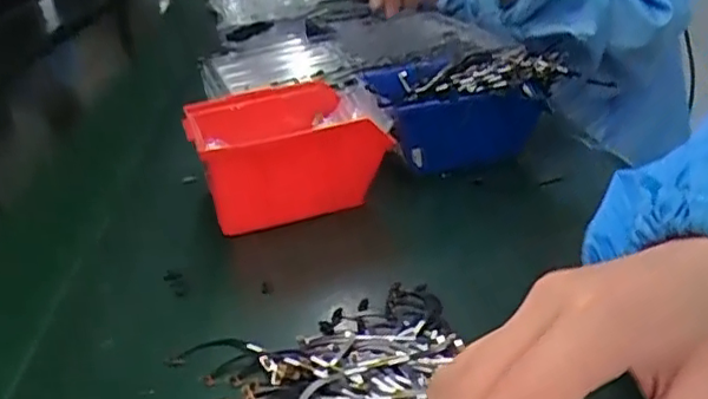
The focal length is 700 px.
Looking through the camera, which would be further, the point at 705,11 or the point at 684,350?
the point at 705,11

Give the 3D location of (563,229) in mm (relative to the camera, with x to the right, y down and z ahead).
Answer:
(179, 26, 602)

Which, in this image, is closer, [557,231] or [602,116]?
[557,231]

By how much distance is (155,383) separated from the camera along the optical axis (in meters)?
0.349

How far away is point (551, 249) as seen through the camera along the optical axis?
605mm

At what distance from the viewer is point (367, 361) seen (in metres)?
0.331

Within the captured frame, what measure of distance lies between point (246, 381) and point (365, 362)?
5.8 cm

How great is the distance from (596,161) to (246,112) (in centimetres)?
29.5

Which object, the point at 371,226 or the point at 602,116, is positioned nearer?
the point at 371,226

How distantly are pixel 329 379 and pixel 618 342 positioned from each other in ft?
0.502

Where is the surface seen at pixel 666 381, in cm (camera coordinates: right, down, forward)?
(9.3, 5.4, 20.9)

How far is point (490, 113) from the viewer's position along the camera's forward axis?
0.513 m

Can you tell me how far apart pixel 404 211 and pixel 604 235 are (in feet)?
0.758

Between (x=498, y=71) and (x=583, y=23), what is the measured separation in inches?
9.65

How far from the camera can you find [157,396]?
1.121 feet

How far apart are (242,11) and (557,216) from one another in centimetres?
72.0

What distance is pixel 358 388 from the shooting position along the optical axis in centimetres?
31.4

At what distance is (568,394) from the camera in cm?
19.6

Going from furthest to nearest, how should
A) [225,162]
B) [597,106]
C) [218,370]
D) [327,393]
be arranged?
[597,106] > [225,162] > [218,370] > [327,393]

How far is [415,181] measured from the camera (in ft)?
1.706

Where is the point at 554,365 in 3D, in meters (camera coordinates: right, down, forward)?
(0.056, 0.047, 0.198)

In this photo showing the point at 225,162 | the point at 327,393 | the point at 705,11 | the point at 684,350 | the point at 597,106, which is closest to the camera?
the point at 684,350

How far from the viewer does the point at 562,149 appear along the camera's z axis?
566 mm
